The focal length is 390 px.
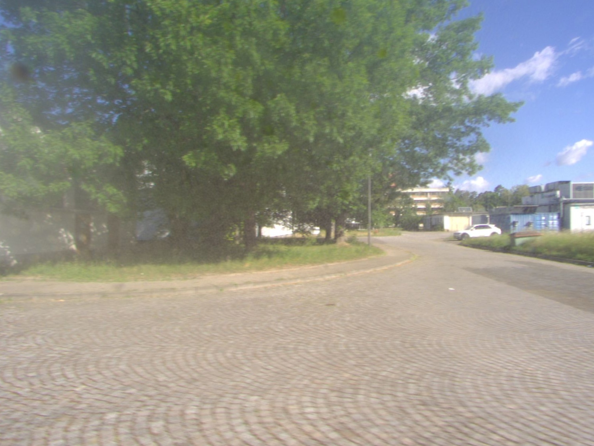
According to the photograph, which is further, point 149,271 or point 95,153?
point 149,271

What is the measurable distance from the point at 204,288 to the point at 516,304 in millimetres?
7031

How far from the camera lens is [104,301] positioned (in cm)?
848

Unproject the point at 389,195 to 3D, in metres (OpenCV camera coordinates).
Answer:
(6.91, -1.95, 28.70)

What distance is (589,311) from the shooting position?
665cm

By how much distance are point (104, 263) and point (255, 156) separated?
6.08 meters

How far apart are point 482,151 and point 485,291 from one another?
14622 millimetres

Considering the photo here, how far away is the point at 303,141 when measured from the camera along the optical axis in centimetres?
1006

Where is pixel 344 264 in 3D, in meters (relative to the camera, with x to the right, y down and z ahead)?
(1.85, 1.55, 14.78)

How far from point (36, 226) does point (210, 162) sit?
342 inches

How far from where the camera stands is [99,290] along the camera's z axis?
30.6 feet

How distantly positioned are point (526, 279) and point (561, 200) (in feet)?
113

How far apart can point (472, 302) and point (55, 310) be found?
26.7 ft

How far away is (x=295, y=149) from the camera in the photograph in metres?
11.8

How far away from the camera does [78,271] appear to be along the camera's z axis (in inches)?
440

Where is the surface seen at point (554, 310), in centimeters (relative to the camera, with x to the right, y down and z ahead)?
(462, 150, 675)

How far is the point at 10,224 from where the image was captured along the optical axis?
13.2 m

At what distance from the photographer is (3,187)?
8997mm

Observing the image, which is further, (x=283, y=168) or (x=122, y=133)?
(x=283, y=168)

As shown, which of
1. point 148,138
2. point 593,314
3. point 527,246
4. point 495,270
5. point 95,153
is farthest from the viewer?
point 527,246

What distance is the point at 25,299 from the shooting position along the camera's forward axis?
8901mm

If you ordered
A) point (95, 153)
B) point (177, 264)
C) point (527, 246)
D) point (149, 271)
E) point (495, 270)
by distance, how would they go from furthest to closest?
point (527, 246) → point (495, 270) → point (177, 264) → point (149, 271) → point (95, 153)

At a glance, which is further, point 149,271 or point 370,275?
point 370,275
